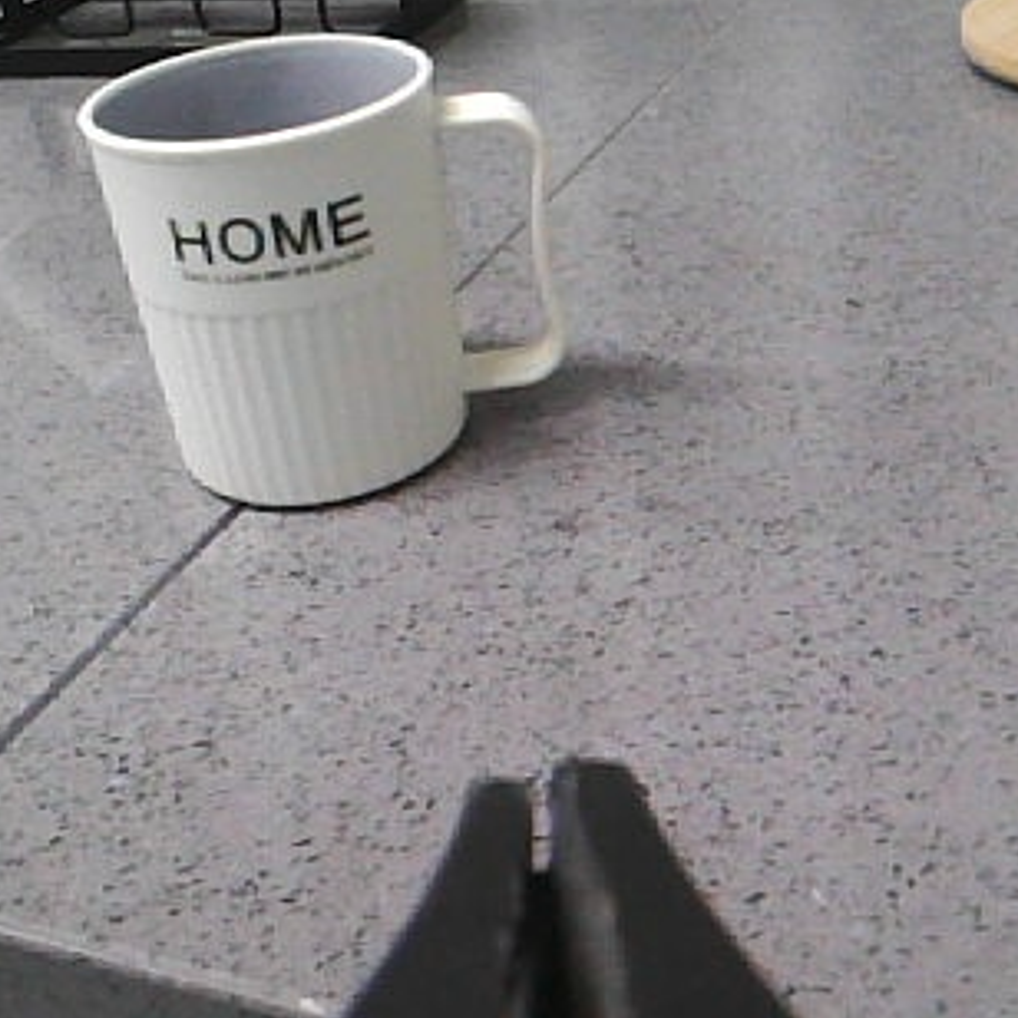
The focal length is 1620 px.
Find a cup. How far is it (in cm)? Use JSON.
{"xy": [269, 170], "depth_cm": 34.9}
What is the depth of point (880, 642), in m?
0.330
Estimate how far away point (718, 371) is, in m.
0.439
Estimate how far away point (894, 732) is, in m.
0.306
